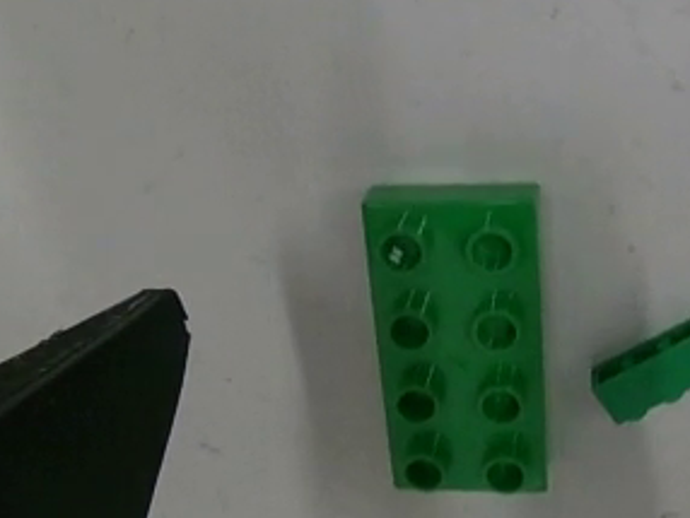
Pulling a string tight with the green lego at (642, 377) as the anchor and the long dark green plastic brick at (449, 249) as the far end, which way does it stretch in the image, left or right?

left

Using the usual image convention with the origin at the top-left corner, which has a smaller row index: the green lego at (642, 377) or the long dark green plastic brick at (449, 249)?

the long dark green plastic brick

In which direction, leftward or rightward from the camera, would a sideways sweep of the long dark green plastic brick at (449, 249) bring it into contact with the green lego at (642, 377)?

rightward

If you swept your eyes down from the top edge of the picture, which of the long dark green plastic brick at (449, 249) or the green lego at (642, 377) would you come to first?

the long dark green plastic brick

